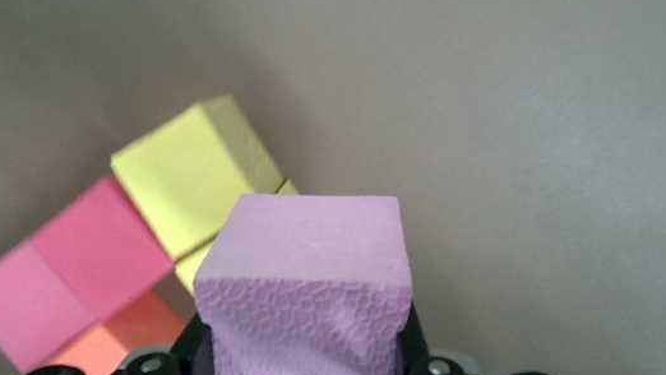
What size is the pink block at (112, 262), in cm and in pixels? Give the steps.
True size ≈ 6.0 cm
Opposite edges: (69, 205), (138, 295)
Apparent size = √((138 - 69)² + (295 - 205)²) = 113 px
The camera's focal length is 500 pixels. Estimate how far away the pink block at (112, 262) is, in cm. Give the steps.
Distance from the camera = focal length × true size / apparent size = 500 × 6.0 / 113 = 26.5 cm
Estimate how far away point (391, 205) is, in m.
0.186
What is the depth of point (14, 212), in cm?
32.9
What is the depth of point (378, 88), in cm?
29.4
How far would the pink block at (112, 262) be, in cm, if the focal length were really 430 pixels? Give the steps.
Distance from the camera = focal length × true size / apparent size = 430 × 6.0 / 113 = 22.8 cm
